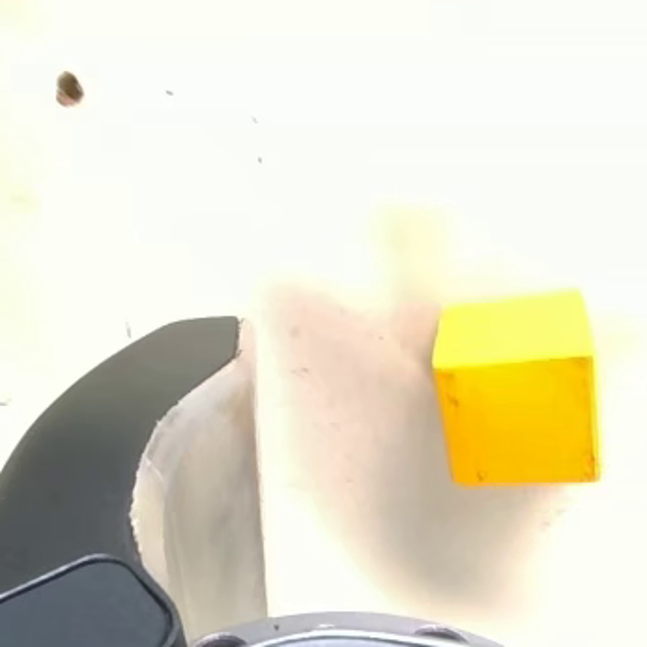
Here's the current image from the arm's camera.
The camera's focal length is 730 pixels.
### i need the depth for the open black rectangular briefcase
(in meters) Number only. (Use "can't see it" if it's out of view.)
can't see it

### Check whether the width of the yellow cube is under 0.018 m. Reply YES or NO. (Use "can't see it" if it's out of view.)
NO

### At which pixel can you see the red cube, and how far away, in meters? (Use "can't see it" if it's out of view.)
can't see it

